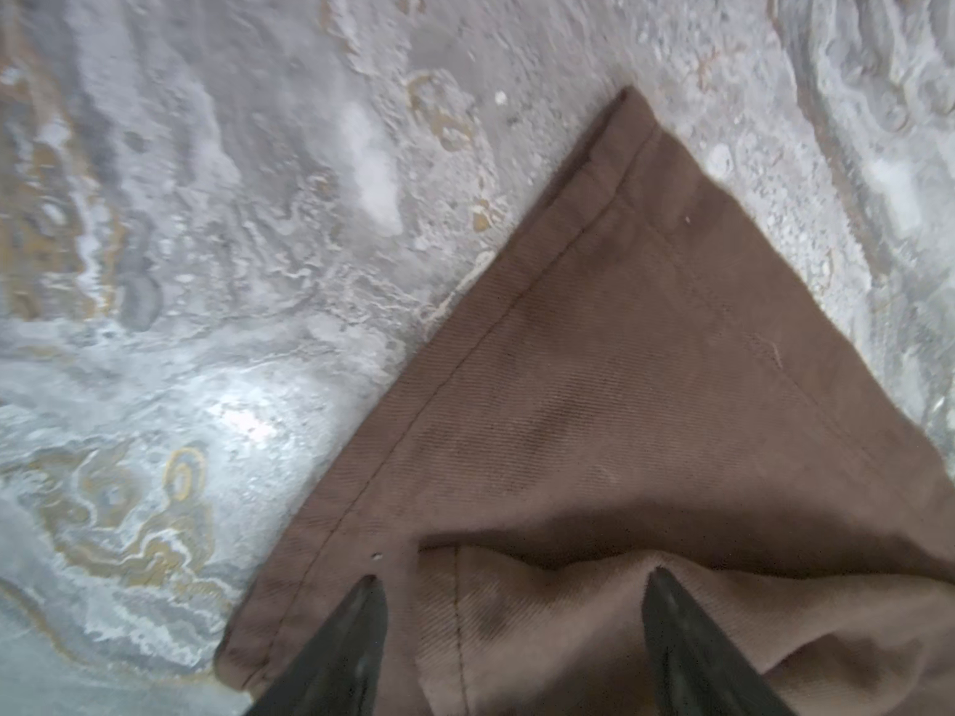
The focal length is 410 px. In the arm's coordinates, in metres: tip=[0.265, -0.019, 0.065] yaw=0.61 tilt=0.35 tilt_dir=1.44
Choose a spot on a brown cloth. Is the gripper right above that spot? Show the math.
Brown cloth: pixel (638, 411)
Where the gripper would land: (472, 482)
Offset right in the picture: about 0.063 m
Offset up in the picture: about 0.020 m
Picture right, in the arm's axes = (cos(yaw), sin(yaw)) = (cos(0.61), sin(0.61)) = (0.820, 0.573)
Picture up, in the arm's axes = (-sin(yaw), cos(yaw)) = (-0.573, 0.820)
Move = offset right * picture right + offset up * picture up = 0.063 * (0.820, 0.573) + 0.020 * (-0.573, 0.820) = (0.040, 0.052) m
New position = tip + move = (0.265, -0.019) + (0.040, 0.052) = (0.305, 0.033) m
Length of the move = sqrt(0.040^2 + 0.052^2) = 0.066 m
Lined up (within 0.02 m)? 0.066 >= 0.02, so no
